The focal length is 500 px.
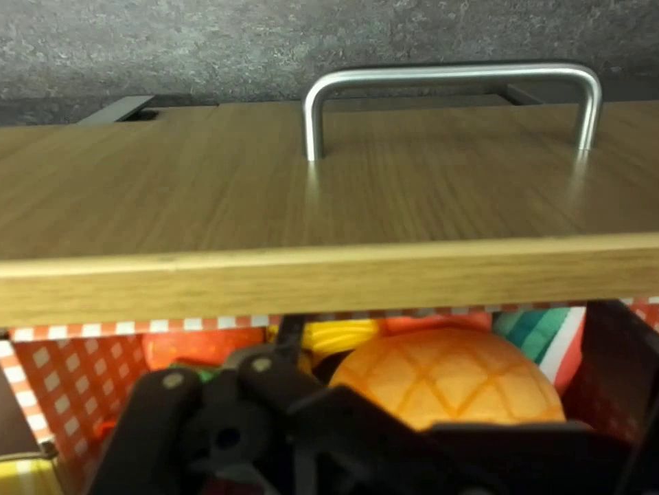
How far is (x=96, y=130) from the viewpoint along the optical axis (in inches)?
9.36

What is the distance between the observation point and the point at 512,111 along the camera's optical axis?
0.234 meters

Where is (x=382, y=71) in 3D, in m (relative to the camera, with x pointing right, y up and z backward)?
(0.018, 0.060, -0.170)

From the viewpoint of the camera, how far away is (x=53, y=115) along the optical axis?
2.345 feet

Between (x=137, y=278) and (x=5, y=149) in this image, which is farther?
(x=5, y=149)

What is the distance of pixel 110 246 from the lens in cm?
12.9

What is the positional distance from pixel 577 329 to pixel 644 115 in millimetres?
101

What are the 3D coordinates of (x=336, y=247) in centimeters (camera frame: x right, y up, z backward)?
(0.2, 0.0, -12.2)

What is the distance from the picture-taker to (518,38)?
2.856 feet

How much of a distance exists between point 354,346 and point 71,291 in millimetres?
134

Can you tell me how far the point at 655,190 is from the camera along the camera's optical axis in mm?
144

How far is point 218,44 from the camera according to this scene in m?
0.874

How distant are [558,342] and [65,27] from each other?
94.0cm

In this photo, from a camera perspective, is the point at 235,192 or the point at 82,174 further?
the point at 82,174

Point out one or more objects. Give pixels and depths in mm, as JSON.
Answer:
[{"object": "handle", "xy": [454, 71], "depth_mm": 170}]

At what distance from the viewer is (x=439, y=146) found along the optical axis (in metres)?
0.191

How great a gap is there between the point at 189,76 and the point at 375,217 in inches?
33.68
